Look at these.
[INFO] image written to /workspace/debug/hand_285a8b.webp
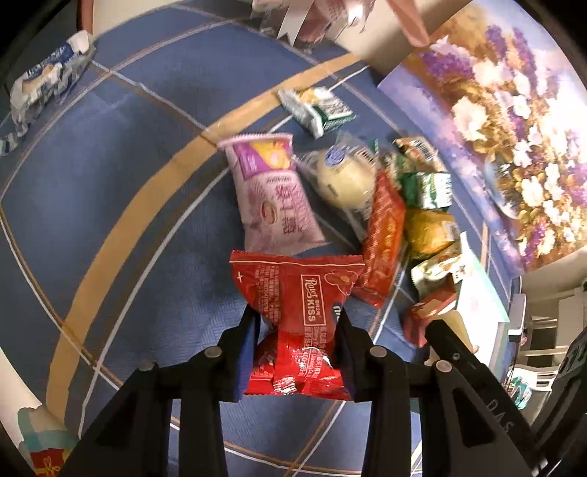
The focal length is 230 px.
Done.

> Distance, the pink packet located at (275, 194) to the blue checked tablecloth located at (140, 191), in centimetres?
about 10.9 cm
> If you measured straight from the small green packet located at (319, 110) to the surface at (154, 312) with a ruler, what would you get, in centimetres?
about 22.7 cm
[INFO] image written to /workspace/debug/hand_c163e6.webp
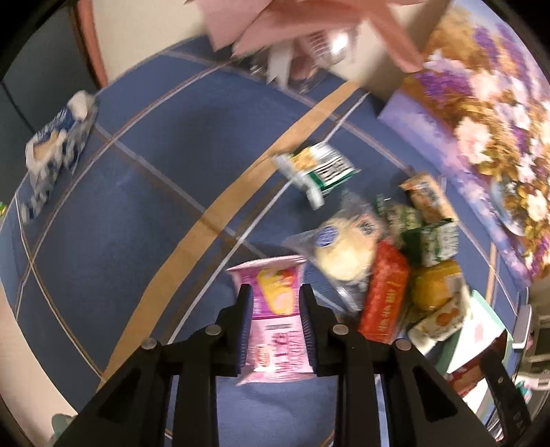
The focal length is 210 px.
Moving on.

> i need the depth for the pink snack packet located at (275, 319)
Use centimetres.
about 14.5 cm
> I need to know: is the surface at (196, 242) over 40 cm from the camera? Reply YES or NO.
NO
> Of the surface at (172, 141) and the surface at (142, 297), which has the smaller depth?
the surface at (142, 297)
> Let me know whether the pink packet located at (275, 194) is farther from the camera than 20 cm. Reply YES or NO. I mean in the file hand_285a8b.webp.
NO
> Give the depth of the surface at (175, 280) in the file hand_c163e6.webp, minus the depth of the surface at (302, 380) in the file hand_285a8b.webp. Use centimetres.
7.8 cm
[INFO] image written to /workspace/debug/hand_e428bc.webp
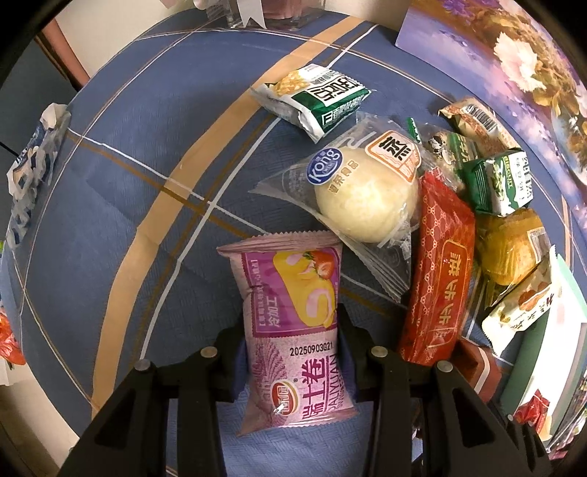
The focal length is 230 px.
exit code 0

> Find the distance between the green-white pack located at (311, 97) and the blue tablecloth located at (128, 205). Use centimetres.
about 15.1 cm
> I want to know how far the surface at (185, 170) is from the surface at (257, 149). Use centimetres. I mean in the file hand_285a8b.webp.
about 6.2 cm
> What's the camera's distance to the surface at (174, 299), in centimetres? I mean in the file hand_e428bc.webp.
about 12.3 cm
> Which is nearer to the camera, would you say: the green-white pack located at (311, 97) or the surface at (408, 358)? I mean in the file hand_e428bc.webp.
the surface at (408, 358)
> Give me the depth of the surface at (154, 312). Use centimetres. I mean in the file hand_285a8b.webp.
about 13.5 cm
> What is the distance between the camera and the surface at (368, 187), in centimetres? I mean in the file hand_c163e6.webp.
about 23.3 cm
